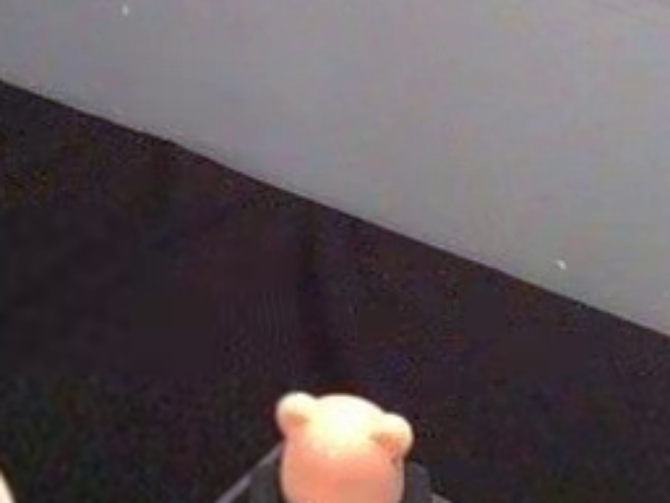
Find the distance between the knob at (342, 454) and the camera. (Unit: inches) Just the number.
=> 5.6
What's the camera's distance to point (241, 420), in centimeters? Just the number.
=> 42.4
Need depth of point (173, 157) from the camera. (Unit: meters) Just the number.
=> 0.599
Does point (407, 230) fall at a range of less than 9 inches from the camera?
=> No.
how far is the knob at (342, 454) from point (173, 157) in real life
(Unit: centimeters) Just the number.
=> 47.5
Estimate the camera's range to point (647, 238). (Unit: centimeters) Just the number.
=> 48.3
